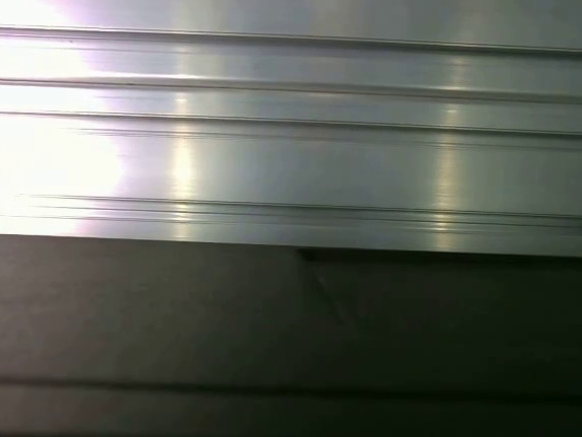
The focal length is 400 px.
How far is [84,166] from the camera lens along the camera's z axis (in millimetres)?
224

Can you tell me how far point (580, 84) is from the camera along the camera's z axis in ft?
0.66

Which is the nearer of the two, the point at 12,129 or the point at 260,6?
the point at 260,6

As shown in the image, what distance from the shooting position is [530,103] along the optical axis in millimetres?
207

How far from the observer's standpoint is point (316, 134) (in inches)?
8.57

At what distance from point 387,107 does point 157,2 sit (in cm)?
12.6

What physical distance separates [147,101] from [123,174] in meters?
0.04

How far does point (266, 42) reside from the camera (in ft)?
0.65

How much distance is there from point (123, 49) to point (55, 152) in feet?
0.23

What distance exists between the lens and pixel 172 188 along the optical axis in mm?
226

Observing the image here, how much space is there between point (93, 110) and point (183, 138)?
0.155 ft

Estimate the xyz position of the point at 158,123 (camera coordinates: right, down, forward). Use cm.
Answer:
(-7.0, -5.0, 21.3)

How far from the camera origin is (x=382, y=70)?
0.20 meters

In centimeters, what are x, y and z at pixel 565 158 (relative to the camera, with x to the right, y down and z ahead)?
(15.3, -3.3, 22.2)

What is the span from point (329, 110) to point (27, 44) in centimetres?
15.4

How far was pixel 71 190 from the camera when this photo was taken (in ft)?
0.74

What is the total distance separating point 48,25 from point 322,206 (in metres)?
0.17

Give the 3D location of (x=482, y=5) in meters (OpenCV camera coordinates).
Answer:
(0.094, -0.105, 0.197)

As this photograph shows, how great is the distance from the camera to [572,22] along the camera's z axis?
197mm
